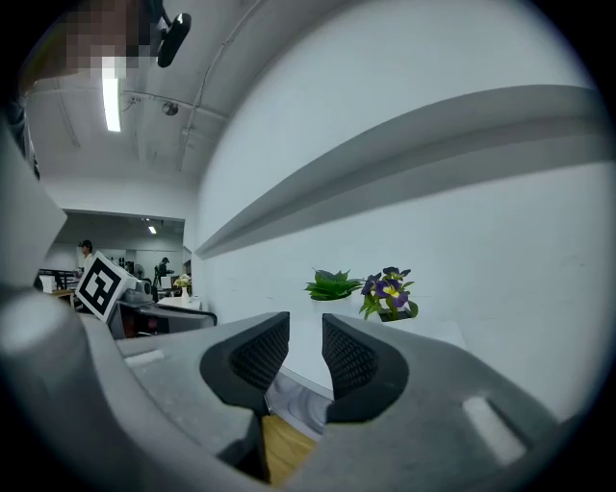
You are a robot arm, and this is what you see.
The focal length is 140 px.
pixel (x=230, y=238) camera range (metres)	1.248
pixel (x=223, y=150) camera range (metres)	1.247
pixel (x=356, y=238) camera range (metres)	0.477
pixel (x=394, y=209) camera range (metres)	0.396
